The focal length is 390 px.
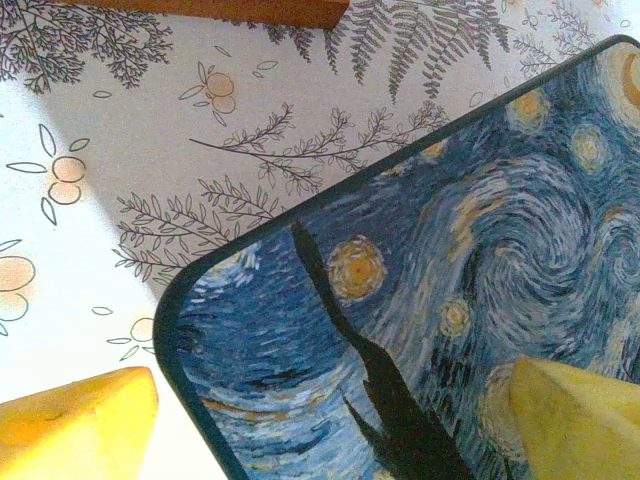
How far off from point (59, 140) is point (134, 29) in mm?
49

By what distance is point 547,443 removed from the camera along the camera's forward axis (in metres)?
0.08

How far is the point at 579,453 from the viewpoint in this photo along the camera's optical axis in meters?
0.07

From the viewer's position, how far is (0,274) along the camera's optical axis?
118 millimetres

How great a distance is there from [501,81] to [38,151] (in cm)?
21.4

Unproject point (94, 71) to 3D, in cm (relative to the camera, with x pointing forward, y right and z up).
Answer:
(13.4, -8.0, 5.9)

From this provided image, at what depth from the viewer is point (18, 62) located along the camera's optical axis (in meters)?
0.13

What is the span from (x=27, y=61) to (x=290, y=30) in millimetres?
96

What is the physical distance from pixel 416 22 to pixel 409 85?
3.5cm

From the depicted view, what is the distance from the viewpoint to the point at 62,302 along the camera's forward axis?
0.12 metres

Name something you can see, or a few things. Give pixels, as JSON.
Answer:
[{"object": "tin lid", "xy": [450, 280]}]

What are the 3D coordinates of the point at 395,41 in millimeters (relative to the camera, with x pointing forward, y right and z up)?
(185, 34, 95)

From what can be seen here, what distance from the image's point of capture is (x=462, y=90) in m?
0.20

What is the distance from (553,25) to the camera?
230mm

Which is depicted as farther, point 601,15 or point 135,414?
point 601,15

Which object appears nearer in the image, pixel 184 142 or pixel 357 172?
pixel 184 142

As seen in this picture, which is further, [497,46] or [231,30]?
[497,46]

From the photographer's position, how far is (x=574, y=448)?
71 millimetres
